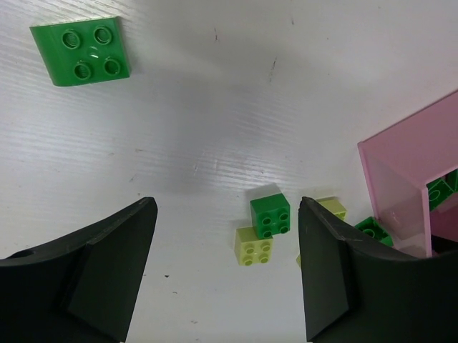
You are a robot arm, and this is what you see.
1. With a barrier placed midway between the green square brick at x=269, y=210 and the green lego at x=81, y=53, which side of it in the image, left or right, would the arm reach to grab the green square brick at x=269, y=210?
Right.
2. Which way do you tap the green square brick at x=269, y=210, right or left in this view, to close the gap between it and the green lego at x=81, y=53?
Left.
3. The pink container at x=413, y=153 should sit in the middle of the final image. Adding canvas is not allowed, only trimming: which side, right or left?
Left.
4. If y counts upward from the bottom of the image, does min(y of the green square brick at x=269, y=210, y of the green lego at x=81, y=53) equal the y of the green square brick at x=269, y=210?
Yes.
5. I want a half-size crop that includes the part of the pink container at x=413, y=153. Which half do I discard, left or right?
Left.
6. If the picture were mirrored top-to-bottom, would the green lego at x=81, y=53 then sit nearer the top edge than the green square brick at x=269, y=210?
No.
